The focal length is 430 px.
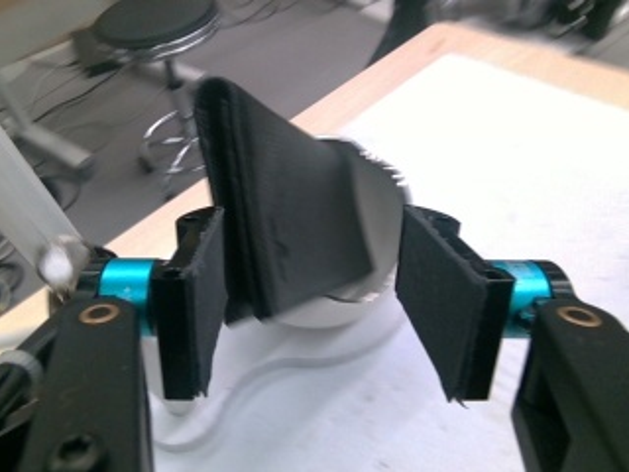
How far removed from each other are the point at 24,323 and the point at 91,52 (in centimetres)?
195.7

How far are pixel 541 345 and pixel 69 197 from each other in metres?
1.521

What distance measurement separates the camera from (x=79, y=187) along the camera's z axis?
4.461 ft

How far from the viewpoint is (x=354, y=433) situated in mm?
283

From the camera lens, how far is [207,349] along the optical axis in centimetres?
8.7

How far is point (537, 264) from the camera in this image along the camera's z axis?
90 mm

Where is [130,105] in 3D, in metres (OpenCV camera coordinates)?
(-0.738, -0.525, 1.649)

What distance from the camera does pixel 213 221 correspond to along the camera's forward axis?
0.347 feet

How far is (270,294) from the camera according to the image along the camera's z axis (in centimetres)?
16.5

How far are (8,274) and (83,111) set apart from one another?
0.798 meters

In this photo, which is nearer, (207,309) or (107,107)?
(207,309)

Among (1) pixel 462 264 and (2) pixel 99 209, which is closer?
(1) pixel 462 264

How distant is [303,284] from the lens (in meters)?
0.196

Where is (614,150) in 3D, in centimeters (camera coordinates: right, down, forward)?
(29.1, -8.4, 44.3)

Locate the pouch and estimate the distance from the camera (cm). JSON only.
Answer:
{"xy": [291, 215], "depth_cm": 19.1}

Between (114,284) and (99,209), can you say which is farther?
(99,209)

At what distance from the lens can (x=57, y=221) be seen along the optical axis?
14.3 centimetres

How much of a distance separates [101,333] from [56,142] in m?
1.630
